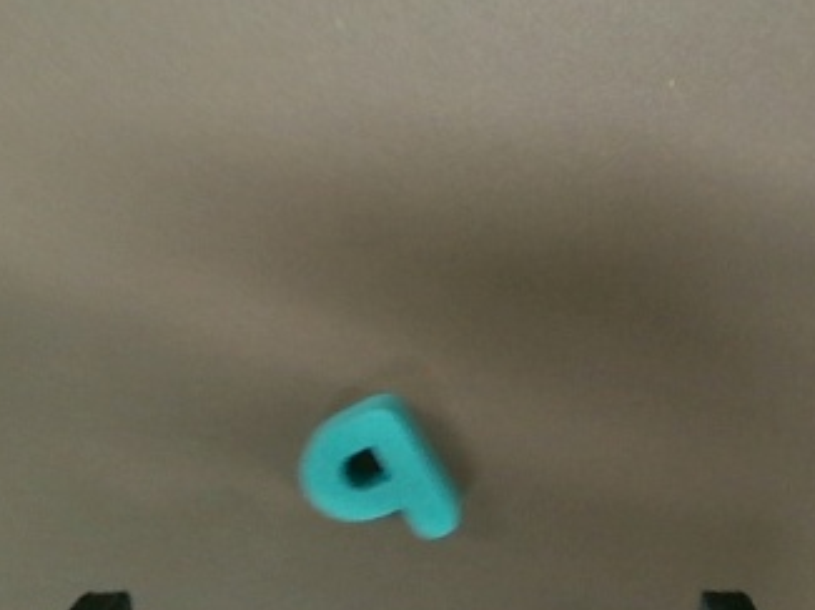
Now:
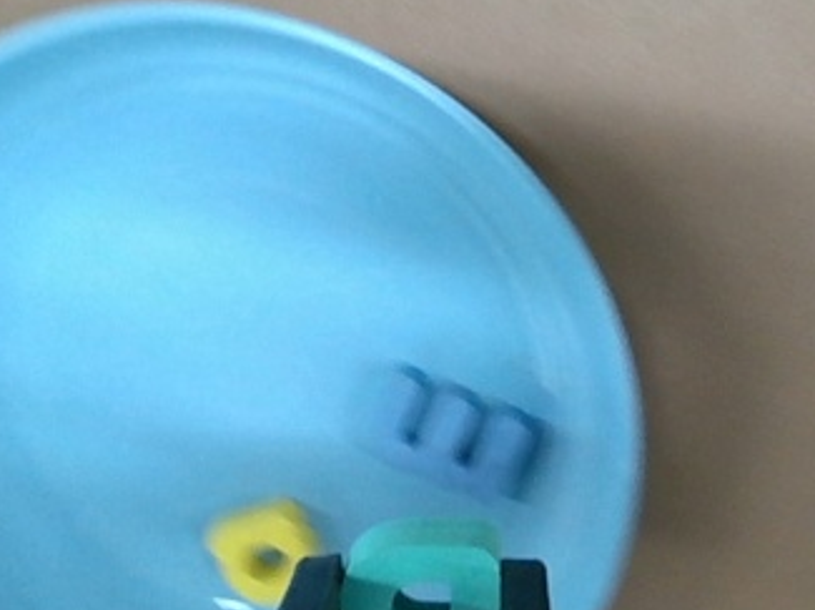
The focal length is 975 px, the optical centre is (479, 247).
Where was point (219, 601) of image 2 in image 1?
out of view
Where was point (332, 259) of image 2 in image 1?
out of view
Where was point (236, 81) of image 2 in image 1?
out of view
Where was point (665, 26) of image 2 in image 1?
out of view
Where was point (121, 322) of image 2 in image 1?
out of view
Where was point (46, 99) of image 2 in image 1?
out of view
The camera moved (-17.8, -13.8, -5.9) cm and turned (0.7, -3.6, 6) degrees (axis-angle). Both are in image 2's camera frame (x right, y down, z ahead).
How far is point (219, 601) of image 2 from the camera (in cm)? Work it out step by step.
Same point in image 1: out of view, so can't triangulate
Estimated depth ≈ 25.6 cm
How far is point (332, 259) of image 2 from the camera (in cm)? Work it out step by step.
Same point in image 1: out of view, so can't triangulate
Estimated depth ≈ 23.2 cm
